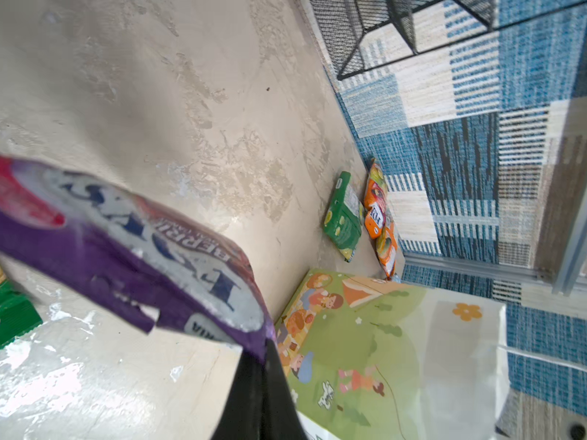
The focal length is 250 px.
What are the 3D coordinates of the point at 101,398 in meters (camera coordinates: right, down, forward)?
(-0.187, 0.162, 0.218)

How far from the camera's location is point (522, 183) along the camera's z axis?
0.614 m

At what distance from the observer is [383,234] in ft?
2.327

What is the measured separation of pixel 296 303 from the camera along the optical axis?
1.361 ft

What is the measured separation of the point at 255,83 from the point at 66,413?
16.18 inches

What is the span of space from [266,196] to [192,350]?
221 mm

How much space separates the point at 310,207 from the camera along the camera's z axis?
48.0 centimetres

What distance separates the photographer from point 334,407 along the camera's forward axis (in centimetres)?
30.0

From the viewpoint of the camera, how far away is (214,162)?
0.304 m

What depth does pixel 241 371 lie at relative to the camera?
0.075 metres

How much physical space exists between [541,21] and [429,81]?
0.464ft

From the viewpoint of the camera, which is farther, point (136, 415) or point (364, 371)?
point (364, 371)

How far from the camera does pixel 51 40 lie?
0.173 metres

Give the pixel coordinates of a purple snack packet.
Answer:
(103,228)

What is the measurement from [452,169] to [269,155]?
48.9 centimetres

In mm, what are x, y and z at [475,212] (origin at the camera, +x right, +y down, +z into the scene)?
(477, -21, 733)

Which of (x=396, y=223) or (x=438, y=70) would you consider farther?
(x=396, y=223)

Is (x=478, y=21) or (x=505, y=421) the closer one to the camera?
(x=478, y=21)
